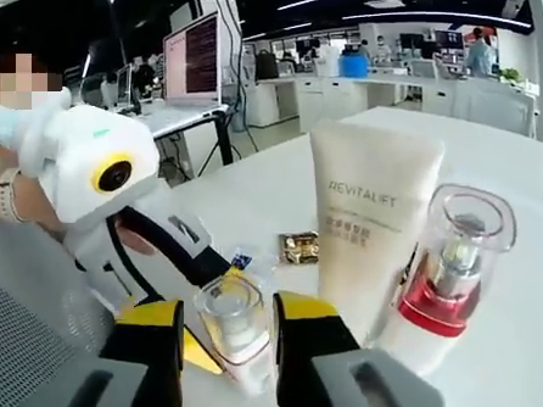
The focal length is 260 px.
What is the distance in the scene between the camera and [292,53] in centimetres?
447.2

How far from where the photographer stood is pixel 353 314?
0.409ft

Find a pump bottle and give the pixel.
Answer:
(454,265)

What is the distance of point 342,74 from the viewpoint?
2.547 m

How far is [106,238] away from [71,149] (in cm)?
6.8

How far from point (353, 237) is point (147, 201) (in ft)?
0.444

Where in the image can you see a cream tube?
(373, 221)

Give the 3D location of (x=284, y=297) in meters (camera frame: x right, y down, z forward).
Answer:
(0.007, 0.042, 0.108)

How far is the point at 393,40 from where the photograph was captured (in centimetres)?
393.8

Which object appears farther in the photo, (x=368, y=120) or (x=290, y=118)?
(x=290, y=118)

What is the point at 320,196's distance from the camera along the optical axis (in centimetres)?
11.9

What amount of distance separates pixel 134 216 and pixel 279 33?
222.04 inches

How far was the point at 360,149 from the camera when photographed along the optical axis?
9.6 centimetres

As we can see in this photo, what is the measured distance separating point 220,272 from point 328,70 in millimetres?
2967

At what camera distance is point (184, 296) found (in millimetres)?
260

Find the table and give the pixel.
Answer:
(524, 379)

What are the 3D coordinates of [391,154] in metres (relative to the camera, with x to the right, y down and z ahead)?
(0.046, -0.017, 0.088)

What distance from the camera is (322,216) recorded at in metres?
0.122

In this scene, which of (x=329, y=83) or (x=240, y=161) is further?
(x=329, y=83)

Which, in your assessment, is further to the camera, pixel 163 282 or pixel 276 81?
pixel 276 81
